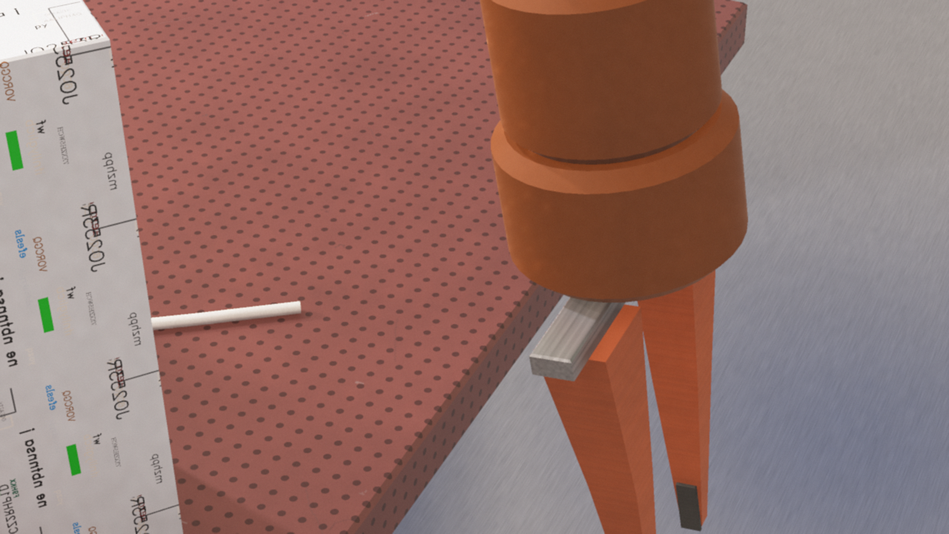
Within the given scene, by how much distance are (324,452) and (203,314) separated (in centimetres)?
10.0

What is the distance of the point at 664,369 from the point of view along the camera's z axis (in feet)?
1.472

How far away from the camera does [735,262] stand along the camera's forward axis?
2091 millimetres

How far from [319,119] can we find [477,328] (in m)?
0.194

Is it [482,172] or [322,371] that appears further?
[482,172]

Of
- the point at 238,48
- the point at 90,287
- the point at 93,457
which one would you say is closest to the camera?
the point at 90,287

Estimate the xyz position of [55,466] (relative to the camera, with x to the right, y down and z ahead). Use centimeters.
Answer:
(-13.5, 6.4, 54.9)

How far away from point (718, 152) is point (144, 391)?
0.811 ft

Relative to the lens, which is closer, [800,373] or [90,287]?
[90,287]

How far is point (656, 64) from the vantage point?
14.02 inches

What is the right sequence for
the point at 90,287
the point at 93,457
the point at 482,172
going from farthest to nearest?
the point at 482,172, the point at 93,457, the point at 90,287

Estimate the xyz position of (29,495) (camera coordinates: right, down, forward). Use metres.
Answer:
(-0.144, 0.074, 0.551)

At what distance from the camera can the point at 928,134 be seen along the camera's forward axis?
92.19 inches

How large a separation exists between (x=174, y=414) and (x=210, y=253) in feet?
0.367

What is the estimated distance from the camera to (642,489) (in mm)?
419

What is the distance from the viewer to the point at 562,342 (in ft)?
1.242

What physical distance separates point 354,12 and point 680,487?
536 millimetres

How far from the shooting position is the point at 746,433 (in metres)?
1.825

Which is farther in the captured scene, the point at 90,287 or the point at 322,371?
the point at 322,371

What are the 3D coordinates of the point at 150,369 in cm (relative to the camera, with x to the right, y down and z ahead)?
(-10.4, 3.3, 54.7)

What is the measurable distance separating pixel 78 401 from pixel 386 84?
0.374 m

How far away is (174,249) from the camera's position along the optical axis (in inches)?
29.76

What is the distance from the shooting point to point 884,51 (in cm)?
254.5
